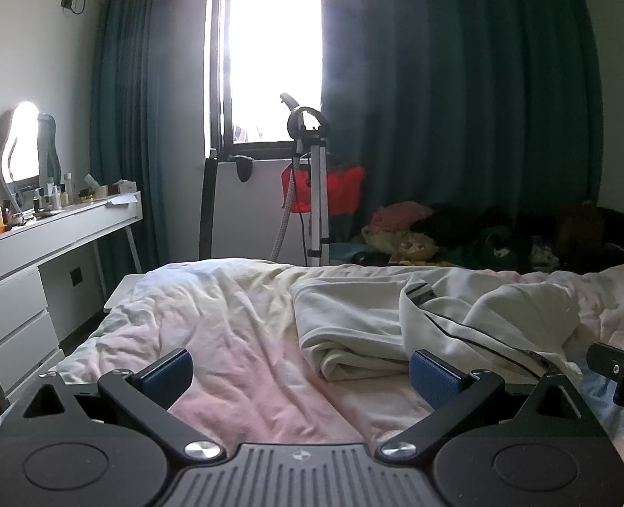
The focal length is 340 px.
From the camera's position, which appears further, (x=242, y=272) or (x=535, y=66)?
(x=535, y=66)

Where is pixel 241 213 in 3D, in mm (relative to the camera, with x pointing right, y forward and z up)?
(-385, 1833, 223)

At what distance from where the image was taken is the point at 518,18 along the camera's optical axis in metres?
1.216

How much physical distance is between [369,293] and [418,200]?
3.471ft

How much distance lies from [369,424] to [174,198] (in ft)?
5.885

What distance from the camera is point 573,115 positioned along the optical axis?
1.322m

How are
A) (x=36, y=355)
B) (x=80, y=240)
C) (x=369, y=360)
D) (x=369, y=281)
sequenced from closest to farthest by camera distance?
1. (x=369, y=360)
2. (x=369, y=281)
3. (x=36, y=355)
4. (x=80, y=240)

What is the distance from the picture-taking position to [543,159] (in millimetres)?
1422

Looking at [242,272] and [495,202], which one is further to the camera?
[495,202]

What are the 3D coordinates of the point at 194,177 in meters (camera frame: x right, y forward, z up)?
(-0.658, 1.808, 0.436)

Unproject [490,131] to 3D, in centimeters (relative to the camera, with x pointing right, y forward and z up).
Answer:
(86.8, 141.4, 59.9)

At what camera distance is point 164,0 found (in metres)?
1.398

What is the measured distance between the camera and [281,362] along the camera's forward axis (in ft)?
1.501

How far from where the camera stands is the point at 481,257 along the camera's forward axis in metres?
1.241

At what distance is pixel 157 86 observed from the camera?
5.134ft

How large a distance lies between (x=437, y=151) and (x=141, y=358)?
4.994 ft

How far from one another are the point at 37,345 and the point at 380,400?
1.256 meters

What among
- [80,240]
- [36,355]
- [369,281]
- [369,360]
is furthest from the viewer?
[80,240]

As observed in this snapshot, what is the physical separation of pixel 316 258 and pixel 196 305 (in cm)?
75.9

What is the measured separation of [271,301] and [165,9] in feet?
6.014

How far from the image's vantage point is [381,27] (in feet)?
4.501

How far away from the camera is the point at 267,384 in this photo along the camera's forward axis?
1.354ft
